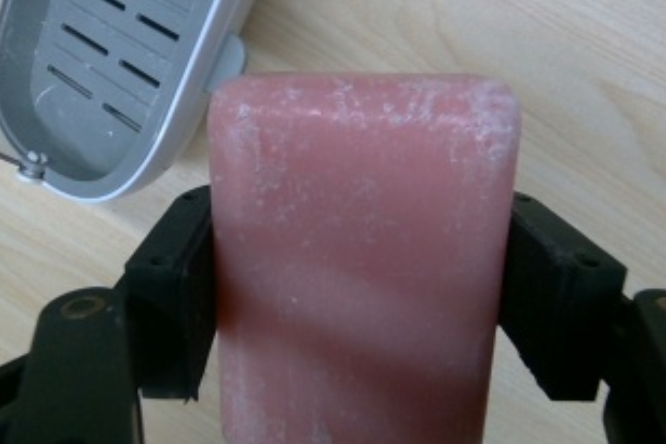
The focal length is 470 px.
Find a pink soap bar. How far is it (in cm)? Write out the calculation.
Position in the image: (365, 160)
Endpoints: (216, 261), (501, 261)
Size in pixels = 501 - 216 = 285 px
True size ~ 4.7 cm
Distance from the camera = focal length * true size / size in pixels = 470 * 4.7 / 285 = 7.8 cm
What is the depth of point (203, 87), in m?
0.140
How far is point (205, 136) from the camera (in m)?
0.198
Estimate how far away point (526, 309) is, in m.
0.079
